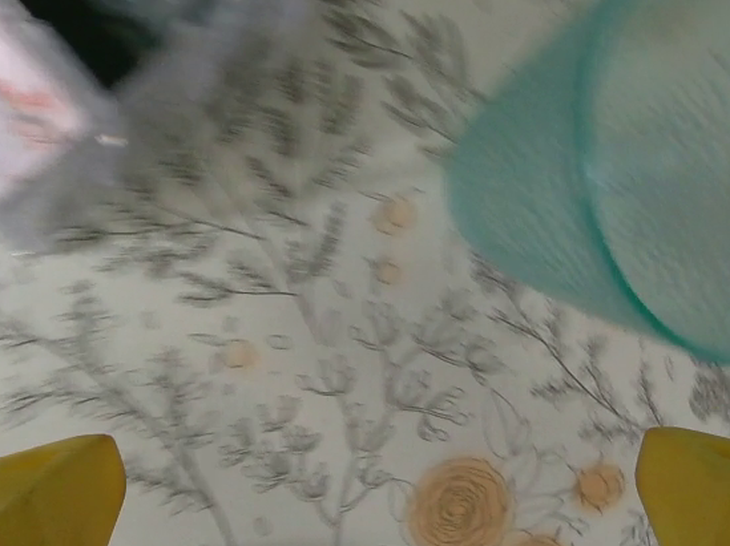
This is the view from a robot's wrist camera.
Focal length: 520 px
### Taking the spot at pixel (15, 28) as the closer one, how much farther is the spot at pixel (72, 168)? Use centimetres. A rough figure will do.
2 centimetres

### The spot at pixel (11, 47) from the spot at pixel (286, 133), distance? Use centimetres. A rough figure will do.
7 centimetres

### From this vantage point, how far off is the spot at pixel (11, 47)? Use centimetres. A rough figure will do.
11 centimetres

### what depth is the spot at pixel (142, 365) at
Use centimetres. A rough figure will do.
16 centimetres

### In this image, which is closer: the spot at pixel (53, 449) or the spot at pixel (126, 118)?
The spot at pixel (53, 449)

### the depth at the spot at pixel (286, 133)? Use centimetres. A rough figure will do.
16 centimetres

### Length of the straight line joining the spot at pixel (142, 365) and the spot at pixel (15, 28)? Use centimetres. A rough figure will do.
10 centimetres

